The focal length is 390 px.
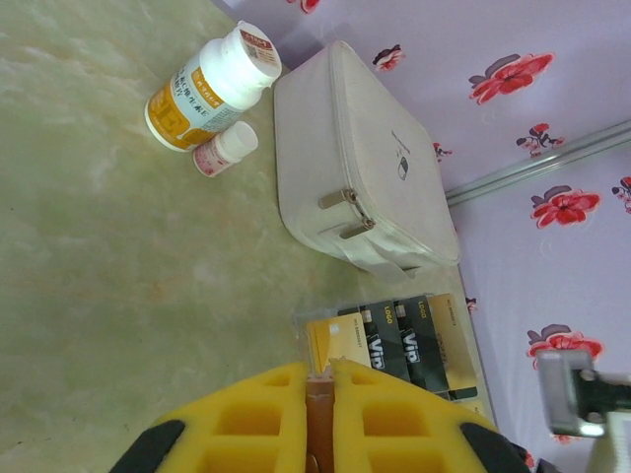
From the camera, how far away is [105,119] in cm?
26.9

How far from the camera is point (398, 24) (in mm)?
492

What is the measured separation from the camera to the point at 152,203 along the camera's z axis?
0.277m

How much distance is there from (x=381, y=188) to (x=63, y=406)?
0.967 feet

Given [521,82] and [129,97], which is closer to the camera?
[129,97]

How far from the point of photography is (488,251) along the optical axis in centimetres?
83.9

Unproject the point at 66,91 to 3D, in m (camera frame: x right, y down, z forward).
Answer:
(-0.164, -0.096, 0.253)

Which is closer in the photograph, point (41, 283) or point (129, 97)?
point (41, 283)

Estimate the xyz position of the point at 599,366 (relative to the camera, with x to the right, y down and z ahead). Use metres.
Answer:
(0.494, 0.226, 0.666)

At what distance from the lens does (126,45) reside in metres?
0.304

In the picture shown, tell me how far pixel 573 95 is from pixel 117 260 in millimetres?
728

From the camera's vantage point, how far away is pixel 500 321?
785mm

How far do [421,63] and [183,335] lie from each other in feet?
1.618

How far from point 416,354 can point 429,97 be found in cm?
43.1

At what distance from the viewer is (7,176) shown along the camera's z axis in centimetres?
21.1

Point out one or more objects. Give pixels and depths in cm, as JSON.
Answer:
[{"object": "card holder", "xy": [320, 419], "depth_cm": 6.9}]

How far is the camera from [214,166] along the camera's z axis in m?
0.316

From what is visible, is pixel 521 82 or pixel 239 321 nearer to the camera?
pixel 239 321
